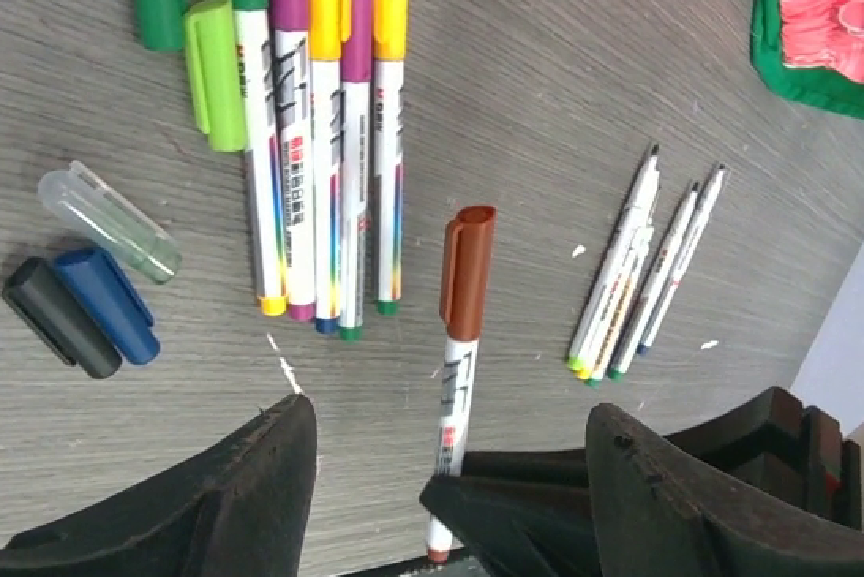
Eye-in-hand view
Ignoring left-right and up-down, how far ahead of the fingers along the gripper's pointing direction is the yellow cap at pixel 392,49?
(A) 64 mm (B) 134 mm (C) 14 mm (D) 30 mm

(B) 134 mm

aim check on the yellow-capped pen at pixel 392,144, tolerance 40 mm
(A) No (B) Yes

(B) Yes

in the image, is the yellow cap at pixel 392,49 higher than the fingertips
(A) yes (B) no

(A) yes

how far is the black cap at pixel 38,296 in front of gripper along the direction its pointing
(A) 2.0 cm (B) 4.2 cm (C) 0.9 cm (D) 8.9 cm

(B) 4.2 cm

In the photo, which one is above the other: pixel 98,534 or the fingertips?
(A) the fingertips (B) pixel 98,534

(A) the fingertips

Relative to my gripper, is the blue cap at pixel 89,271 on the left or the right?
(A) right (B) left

(B) left

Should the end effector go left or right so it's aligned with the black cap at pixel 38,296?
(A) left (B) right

(A) left

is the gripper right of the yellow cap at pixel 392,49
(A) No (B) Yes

(B) Yes

